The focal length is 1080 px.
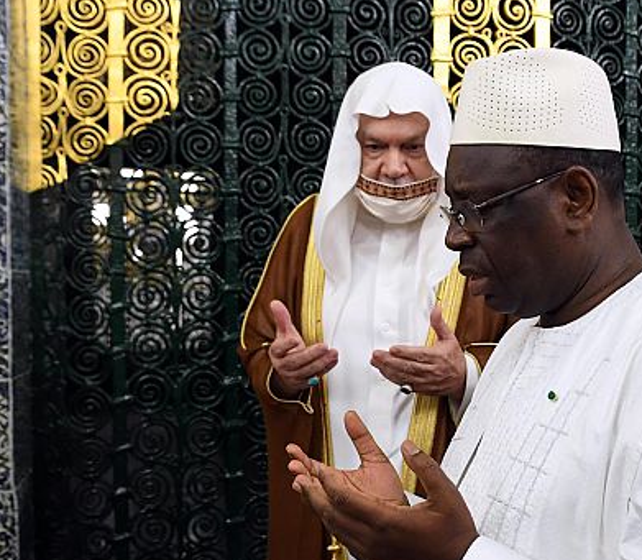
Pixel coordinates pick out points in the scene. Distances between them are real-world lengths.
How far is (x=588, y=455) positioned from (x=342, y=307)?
1.59 meters

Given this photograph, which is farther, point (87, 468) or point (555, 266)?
point (87, 468)

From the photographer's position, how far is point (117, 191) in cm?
325

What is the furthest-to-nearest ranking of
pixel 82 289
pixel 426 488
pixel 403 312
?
pixel 82 289
pixel 403 312
pixel 426 488

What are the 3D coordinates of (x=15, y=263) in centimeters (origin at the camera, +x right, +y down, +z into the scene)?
(-81, -4, 287)

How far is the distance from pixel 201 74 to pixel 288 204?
0.47m

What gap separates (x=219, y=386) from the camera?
3.33 metres

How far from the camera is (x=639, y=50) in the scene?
11.9 ft

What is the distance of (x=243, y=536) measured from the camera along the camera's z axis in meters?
3.34

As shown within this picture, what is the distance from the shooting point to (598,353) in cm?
120

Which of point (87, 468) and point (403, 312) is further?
point (87, 468)

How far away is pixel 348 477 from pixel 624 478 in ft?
0.92

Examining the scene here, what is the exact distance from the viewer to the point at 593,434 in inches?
45.3

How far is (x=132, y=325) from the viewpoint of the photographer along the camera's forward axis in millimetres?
3283

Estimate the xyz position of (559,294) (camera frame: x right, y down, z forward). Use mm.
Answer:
(273, 17, 1241)

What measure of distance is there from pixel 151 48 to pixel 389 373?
1412mm

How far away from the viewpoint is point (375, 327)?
8.72 ft

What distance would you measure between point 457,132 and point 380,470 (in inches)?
16.1

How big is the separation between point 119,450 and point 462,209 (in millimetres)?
2254

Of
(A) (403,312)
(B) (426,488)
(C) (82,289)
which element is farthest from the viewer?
(C) (82,289)

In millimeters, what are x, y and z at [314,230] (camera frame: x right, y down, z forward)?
(-17, -125, 2751)

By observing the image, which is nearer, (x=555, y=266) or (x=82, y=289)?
(x=555, y=266)

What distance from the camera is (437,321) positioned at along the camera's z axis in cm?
231
